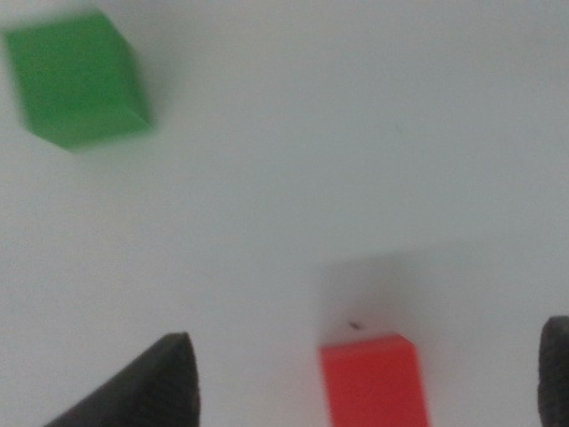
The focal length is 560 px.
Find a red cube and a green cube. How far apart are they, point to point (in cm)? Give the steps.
Red cube: pixel (377, 391), depth ≈ 26.1 cm
Green cube: pixel (76, 80), depth ≈ 27.9 cm
Gap in the image plane ≈ 21.0 cm
Depth gap = 27.9 − 26.1 = 1.8 cm
Total distance = √(gap in the image plane² + depth gap²) = √(21.0² + 1.8²) = 21.1 cm
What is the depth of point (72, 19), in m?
0.282
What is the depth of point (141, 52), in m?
0.334
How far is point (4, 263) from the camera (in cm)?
31.6
